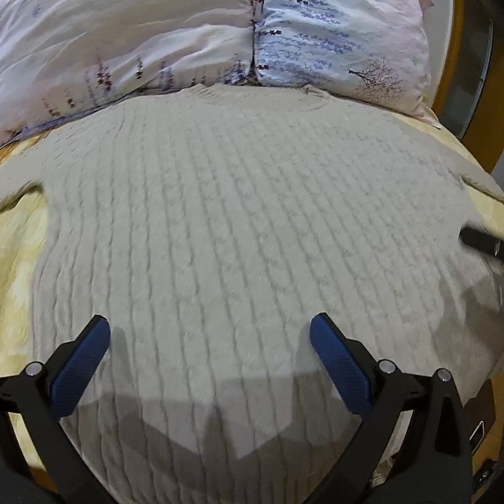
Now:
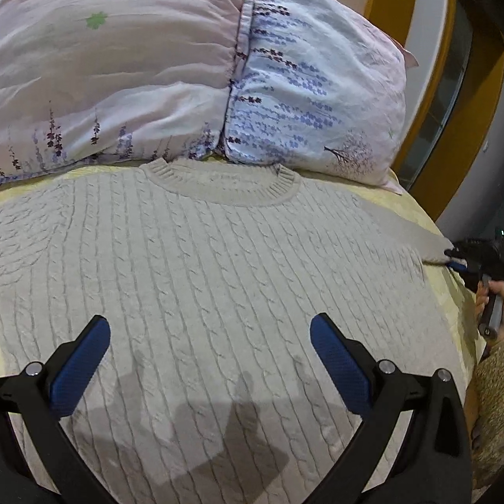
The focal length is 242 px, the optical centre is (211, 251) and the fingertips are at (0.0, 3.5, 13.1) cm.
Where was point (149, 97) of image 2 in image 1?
[182, 37]
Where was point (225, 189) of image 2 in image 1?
[257, 100]
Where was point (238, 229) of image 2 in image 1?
[269, 126]
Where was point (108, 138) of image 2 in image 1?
[151, 72]
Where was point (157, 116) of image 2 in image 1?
[191, 51]
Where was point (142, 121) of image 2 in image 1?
[178, 55]
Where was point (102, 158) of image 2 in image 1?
[147, 91]
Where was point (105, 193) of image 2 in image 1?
[150, 113]
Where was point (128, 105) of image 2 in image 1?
[165, 45]
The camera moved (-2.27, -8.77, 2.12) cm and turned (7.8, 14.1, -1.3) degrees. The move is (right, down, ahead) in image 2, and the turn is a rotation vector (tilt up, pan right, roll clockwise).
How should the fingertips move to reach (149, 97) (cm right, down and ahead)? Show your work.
Match in image 1: (182, 37)
Lens distortion: too large to triangulate
Depth by eye ≈ 25.0 cm
Right of the camera ≈ -7.7 cm
Down from the camera ≈ -19.1 cm
Offset = (right, down, depth) − fingertips = (-7.7, -19.1, 25.0) − (0.0, 3.5, 13.1) = (-7.7, -22.6, 11.9) cm
Between the fingers? no
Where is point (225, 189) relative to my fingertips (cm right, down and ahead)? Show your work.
Match in image 1: (257, 100)
Lens distortion: too large to triangulate
Depth by eye ≈ 29.0 cm
Right of the camera ≈ 1.7 cm
Down from the camera ≈ -7.6 cm
Offset = (right, down, depth) − fingertips = (1.7, -7.6, 29.0) − (0.0, 3.5, 13.1) = (1.7, -11.1, 15.9) cm
Between the fingers? no
